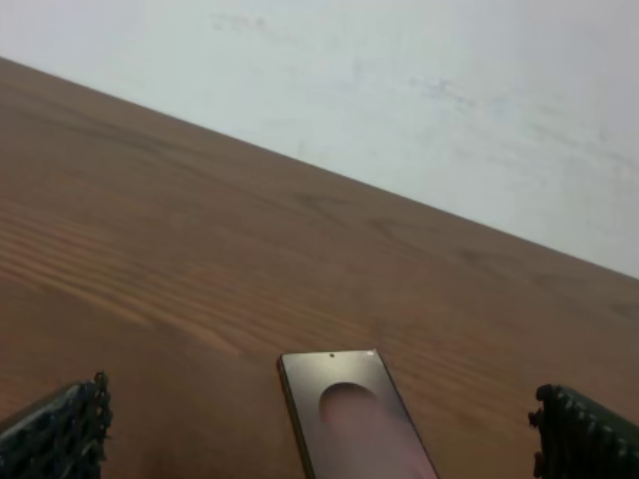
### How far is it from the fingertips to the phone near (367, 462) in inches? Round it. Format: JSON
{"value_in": 8}

